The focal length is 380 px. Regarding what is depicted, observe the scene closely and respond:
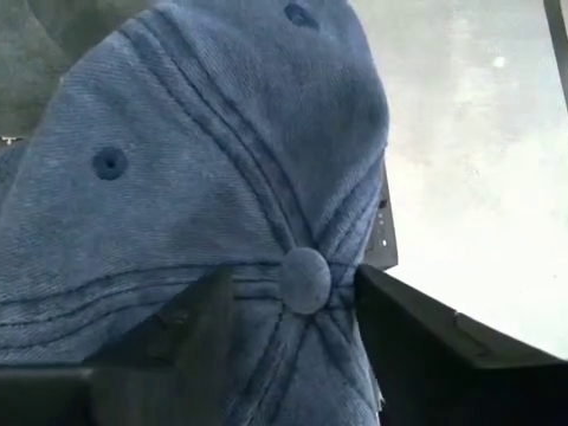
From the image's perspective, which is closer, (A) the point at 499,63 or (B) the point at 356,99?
(B) the point at 356,99

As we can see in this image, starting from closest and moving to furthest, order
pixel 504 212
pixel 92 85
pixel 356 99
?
pixel 92 85 < pixel 356 99 < pixel 504 212

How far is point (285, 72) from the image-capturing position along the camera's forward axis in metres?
0.114

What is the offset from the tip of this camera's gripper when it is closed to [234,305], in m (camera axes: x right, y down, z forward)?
(-0.018, 0.007, -0.005)

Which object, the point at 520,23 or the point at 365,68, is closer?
the point at 365,68

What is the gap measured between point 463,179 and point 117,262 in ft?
4.654

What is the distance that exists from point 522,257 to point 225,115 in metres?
1.495

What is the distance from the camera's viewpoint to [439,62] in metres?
1.424

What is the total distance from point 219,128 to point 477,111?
152.3 cm

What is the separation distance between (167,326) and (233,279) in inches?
1.58

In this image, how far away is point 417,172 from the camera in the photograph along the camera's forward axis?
1.328m

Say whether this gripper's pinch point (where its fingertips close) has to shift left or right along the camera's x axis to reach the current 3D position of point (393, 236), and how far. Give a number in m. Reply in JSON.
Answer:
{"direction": "right", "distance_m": 0.211}

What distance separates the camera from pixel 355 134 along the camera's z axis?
0.119 metres

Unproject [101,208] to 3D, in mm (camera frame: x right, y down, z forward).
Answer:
(-51, -1, 104)

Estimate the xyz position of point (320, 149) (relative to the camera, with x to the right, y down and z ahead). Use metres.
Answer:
(0.011, -0.019, 0.117)

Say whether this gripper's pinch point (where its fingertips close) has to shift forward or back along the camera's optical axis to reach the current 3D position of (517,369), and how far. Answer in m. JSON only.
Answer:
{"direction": "back", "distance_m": 0.059}

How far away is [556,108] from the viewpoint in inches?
57.90

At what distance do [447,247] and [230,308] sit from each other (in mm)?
1328

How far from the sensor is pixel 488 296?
1.297 meters

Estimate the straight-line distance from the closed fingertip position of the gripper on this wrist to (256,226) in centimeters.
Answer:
1.9

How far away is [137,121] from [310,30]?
0.195ft

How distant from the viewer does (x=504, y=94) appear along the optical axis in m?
1.444

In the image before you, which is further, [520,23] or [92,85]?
[520,23]

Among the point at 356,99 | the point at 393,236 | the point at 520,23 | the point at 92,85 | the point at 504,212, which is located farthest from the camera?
the point at 520,23

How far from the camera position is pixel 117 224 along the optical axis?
0.106 metres

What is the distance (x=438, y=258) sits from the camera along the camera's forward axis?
1.289 m

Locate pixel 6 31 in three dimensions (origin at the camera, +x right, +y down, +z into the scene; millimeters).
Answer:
(-134, -88, 176)
